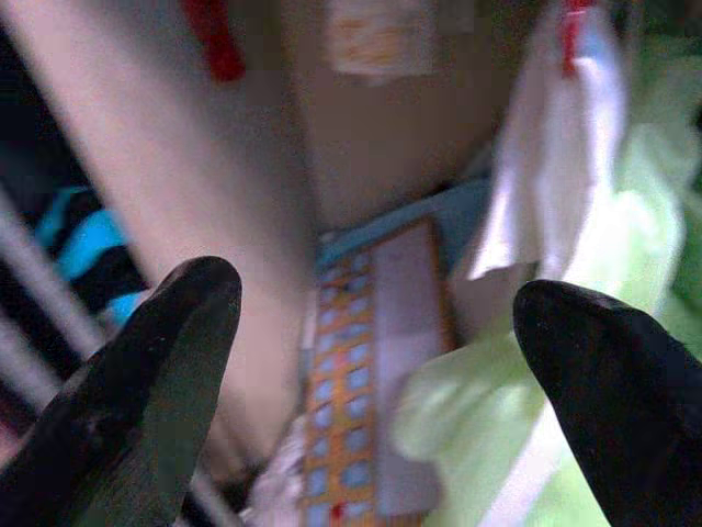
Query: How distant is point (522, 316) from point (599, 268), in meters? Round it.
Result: 0.14 meters
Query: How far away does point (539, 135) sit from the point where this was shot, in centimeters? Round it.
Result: 19 centimeters
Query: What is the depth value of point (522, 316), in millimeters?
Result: 102 millimeters
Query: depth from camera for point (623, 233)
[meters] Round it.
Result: 0.22 meters
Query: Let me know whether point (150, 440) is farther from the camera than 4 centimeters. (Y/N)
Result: Y
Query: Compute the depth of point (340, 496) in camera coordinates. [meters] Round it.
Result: 0.46 meters
